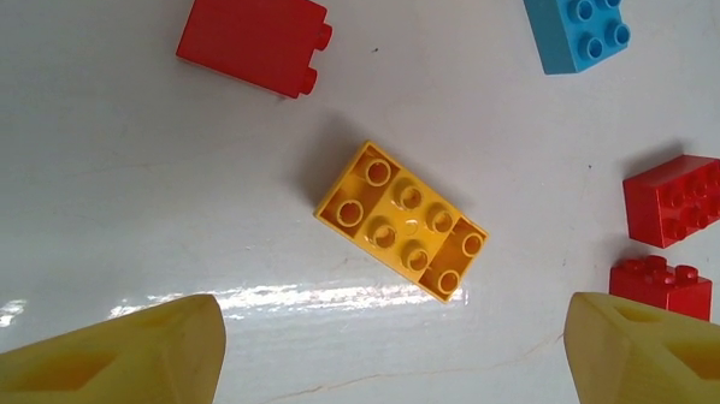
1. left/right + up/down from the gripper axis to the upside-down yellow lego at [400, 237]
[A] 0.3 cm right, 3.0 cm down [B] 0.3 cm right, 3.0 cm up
A
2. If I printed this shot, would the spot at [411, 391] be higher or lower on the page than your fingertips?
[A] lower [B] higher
A
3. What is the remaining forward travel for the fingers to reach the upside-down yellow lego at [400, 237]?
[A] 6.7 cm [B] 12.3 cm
A
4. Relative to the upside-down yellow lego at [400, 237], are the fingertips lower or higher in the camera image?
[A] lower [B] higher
A
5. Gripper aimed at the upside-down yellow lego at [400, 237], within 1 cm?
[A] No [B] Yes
A
